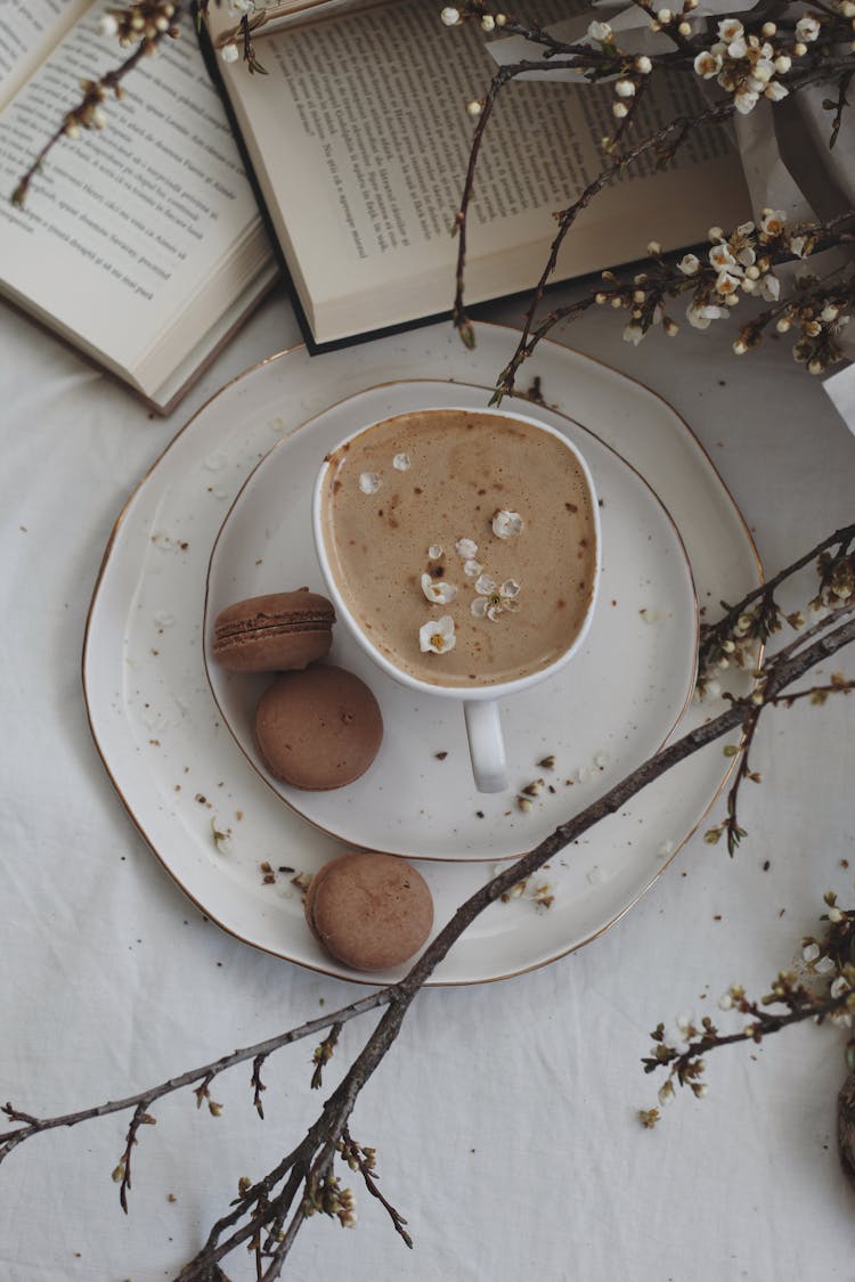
depth of the mug handle -> around 54.0 centimeters
Give the 3D distance separating the mug handle seen at x=486, y=745 and the round brown macaron seen at x=369, y=911. -> around 8.0 centimeters
How far off is the coffee in mug seen at x=461, y=542 from the large white plate seen at x=202, y=750? -> around 12.7 centimeters
What distance separates the coffee in mug from the camera? -> around 55.3 centimeters
Give the depth of the round brown macaron seen at x=369, y=911 relative to the camera. -> around 57.7 centimeters
